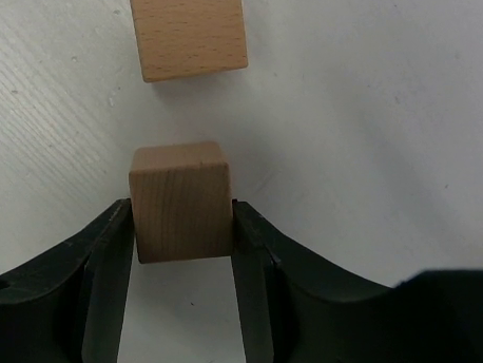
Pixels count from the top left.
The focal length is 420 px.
From the tips of the fingers, how far is it to the tan cube @ <179, 184> (centimetres)?
Distance from the fingertips to the tan cube @ <179, 184>: 2.5 cm.
